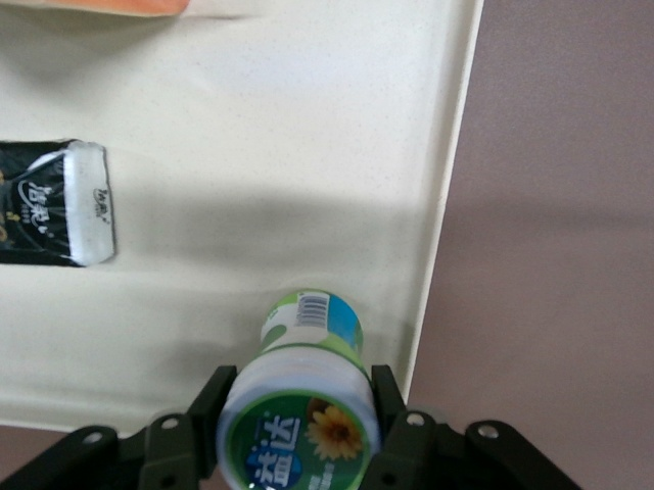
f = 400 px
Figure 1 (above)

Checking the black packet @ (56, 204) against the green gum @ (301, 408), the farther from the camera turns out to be the black packet.
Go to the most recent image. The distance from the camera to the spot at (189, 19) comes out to 0.169 metres.
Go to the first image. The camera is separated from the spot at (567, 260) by 0.195 metres.
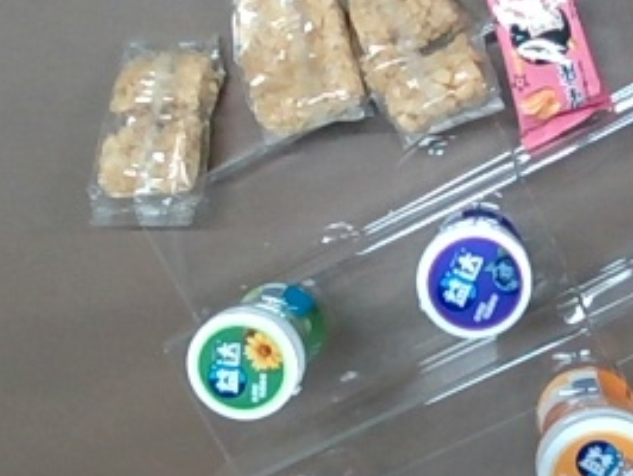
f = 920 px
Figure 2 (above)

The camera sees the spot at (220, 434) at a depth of 0.651 metres.
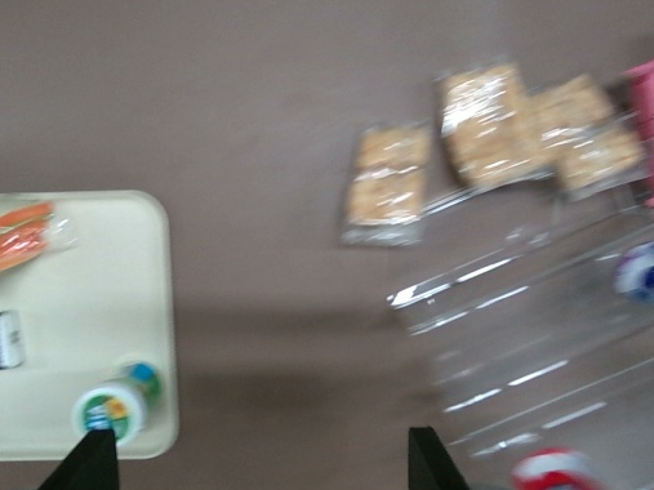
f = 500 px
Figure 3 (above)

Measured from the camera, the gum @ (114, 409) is 0.410 metres away.
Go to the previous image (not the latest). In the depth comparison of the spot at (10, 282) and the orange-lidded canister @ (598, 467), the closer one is the orange-lidded canister @ (598, 467).
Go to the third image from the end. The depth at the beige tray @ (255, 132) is 0.181 metres.
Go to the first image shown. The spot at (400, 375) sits 0.209 metres from the camera.
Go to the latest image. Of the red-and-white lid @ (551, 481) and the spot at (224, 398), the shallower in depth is the red-and-white lid @ (551, 481).
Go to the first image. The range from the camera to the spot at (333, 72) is 0.174 metres.
